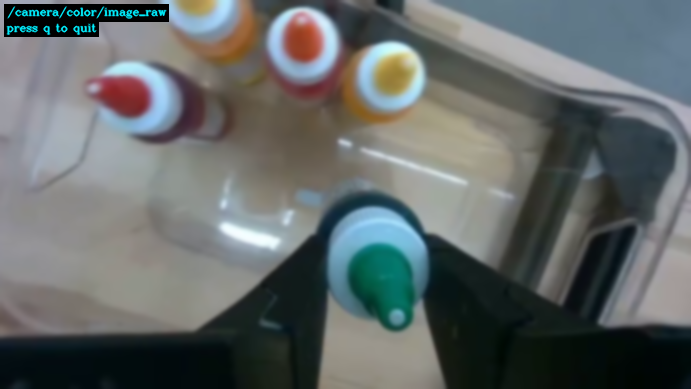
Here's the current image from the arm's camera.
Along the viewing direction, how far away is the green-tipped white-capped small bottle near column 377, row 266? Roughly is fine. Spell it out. eight centimetres
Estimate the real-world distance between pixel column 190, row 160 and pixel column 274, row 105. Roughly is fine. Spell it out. six centimetres
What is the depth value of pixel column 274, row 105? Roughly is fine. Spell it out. twenty-four centimetres
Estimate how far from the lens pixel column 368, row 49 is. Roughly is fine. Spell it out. fifteen centimetres
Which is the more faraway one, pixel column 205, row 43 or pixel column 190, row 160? pixel column 190, row 160
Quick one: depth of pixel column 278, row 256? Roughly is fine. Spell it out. twenty-five centimetres
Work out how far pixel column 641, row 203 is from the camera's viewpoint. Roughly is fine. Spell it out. twenty-five centimetres
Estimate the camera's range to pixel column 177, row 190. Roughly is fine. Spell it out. twenty-four centimetres
